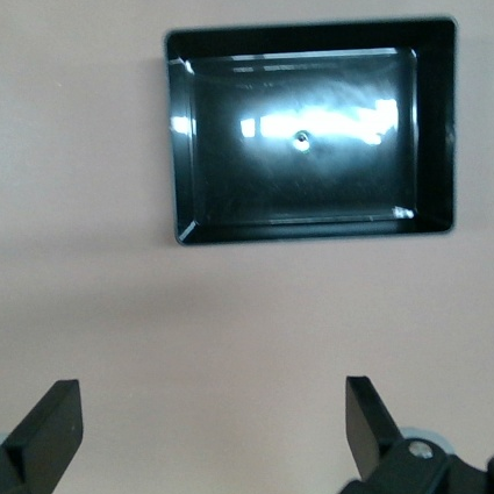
Is the width of the black box above 79 cm? no
